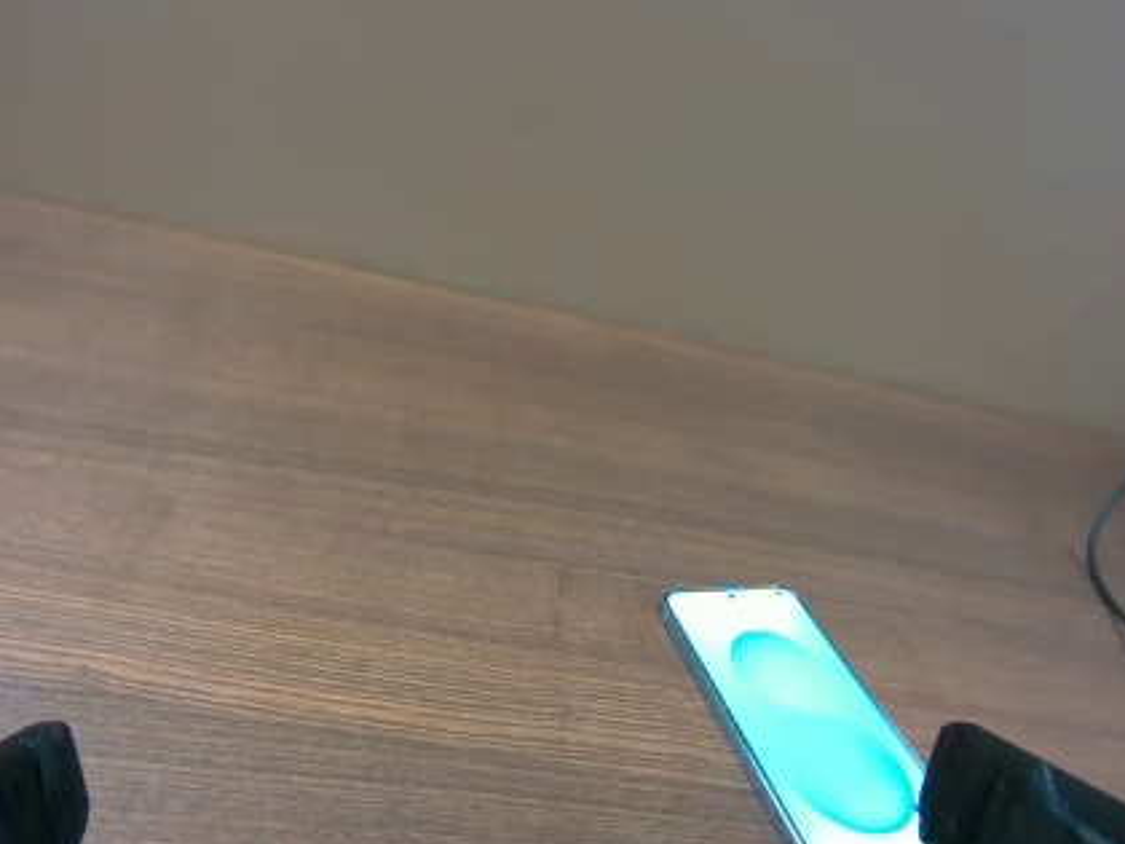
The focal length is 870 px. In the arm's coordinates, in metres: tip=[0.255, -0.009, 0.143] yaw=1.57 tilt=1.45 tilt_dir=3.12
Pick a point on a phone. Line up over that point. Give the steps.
Phone: at (823, 751)
Spot straight below the gripper: below the picture
Gap right in the picture ≈ 0.155 m
Gap up in the picture ≈ 0.147 m
Picture right, in the arm's axes = (cos(yaw), sin(yaw)) = (cos(1.57), sin(1.57)) = (0.001, 1.000)
Picture up, in the arm's axes = (-sin(yaw), cos(yaw)) = (-1.000, 0.001)
Move = gap right × picture right + gap up × picture up = 0.155 × (0.001, 1.000) + 0.147 × (-1.000, 0.001) = (-0.147, 0.155) m
Goal = tip + move = (0.255, -0.009) + (-0.147, 0.155) = (0.108, 0.146) m
Length of the move = √((-0.147)² + 0.155²) = 0.214 m
Already lined up (within 0.02 m)? 0.214 ≥ 0.02, so no
